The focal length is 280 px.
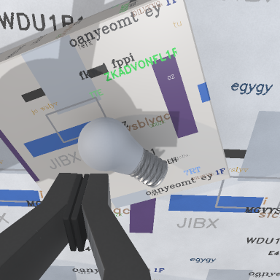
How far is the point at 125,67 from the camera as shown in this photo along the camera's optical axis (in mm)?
133

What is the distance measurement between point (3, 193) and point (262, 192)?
21.4 centimetres

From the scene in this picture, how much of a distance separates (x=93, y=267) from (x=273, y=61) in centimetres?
25.4

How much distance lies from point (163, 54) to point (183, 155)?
0.06 meters

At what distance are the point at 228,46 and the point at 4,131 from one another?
0.450ft

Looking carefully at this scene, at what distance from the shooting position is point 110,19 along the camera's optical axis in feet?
0.40

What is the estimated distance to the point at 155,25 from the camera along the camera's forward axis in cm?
12.2

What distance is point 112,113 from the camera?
147mm

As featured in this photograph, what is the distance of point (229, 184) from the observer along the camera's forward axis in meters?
0.22

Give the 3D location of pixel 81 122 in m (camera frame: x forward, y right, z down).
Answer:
(0.150, -0.031, -0.010)

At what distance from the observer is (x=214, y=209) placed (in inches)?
9.44

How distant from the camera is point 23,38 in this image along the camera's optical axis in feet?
0.53

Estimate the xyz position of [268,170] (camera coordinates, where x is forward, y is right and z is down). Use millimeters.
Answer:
(215, 101, 24)

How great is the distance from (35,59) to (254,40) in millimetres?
121

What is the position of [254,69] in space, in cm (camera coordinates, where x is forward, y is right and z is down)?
(17.0, 7.1, -4.4)

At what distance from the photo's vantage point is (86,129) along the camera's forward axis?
0.13m

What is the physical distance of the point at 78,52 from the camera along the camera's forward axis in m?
0.13

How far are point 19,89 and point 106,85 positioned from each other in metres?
0.04
